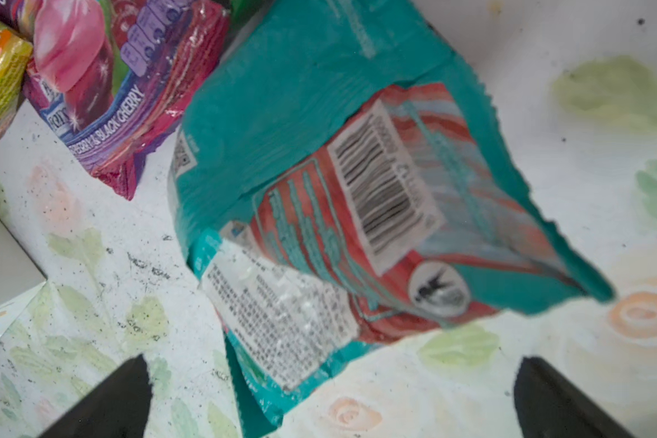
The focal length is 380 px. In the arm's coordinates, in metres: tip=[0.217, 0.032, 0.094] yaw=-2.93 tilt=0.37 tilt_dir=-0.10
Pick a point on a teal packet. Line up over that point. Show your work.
Teal packet: at (330, 134)
Spot straight below the gripper: (342, 346)
Gap right in the image ≈ -0.007 m
Gap up in the image ≈ 0.054 m
Image right, in the arm's axes = (cos(yaw), sin(yaw)) = (cos(-2.93), sin(-2.93)) = (-0.978, -0.210)
Image up, in the arm's axes = (-sin(yaw), cos(yaw)) = (0.210, -0.978)
Move = gap right × image right + gap up × image up = -0.007 × (-0.978, -0.210) + 0.054 × (0.210, -0.978) = (0.018, -0.051) m
Target = tip + move = (0.217, 0.032) + (0.018, -0.051) = (0.235, -0.019) m
Length of the move = √(0.018² + (-0.051)²) = 0.054 m
Already lined up (within 0.02 m)? 0.054 ≥ 0.02, so no
